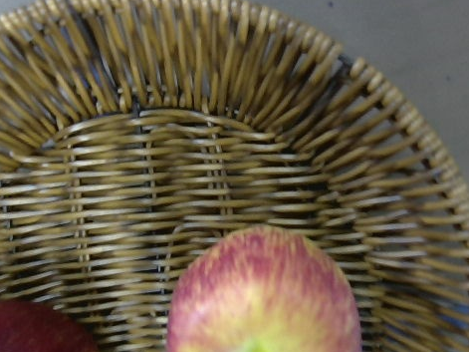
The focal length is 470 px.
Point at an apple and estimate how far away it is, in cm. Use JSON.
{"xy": [266, 341], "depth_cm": 15.2}
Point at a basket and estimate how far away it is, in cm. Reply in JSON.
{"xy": [109, 129], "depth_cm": 20.2}
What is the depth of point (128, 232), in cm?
21.6
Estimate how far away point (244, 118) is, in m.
0.201
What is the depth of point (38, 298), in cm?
22.2
